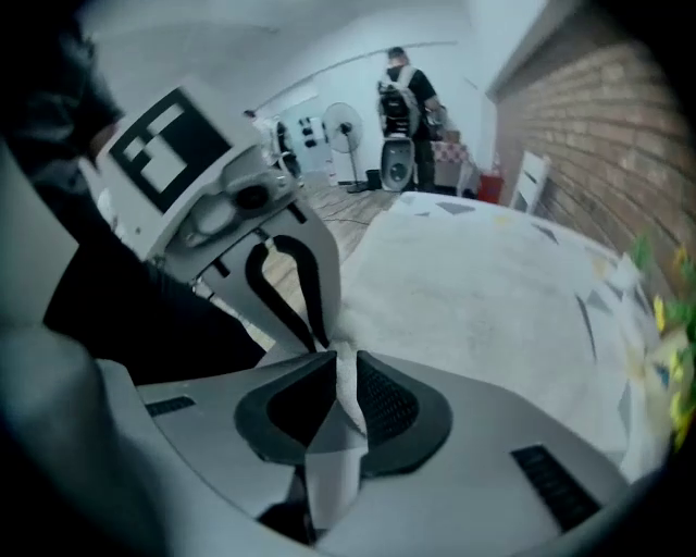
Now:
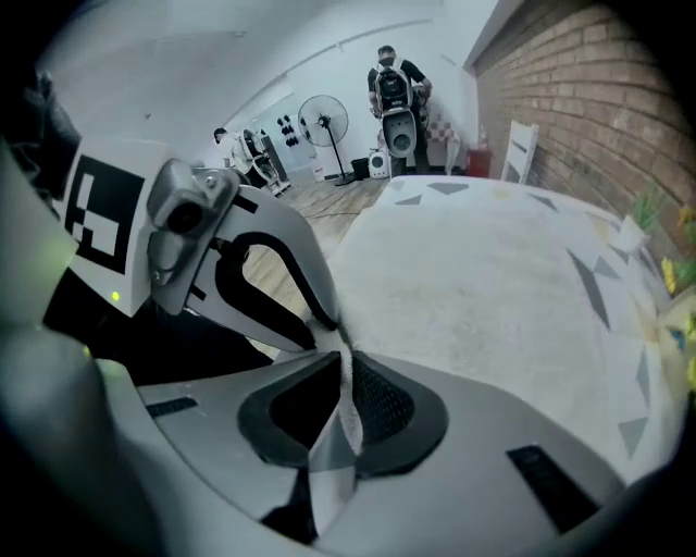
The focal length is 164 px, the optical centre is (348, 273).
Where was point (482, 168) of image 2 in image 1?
[493, 193]
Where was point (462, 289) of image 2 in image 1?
[457, 300]
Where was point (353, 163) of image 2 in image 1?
[368, 173]
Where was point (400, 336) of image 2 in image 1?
[397, 334]
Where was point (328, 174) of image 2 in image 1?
[342, 180]
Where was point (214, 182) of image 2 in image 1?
moved
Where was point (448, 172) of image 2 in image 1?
[459, 193]
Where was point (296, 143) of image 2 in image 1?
[314, 145]
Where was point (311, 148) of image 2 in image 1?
[328, 152]
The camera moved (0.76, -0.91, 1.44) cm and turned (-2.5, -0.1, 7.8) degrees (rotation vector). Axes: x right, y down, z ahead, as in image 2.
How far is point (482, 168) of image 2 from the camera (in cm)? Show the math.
In image 1: (493, 193)
Lens distortion: too large to triangulate
Depth: about 118.4 cm
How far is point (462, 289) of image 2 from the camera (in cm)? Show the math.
In image 1: (457, 300)
Lens distortion: too large to triangulate
Depth: about 13.3 cm
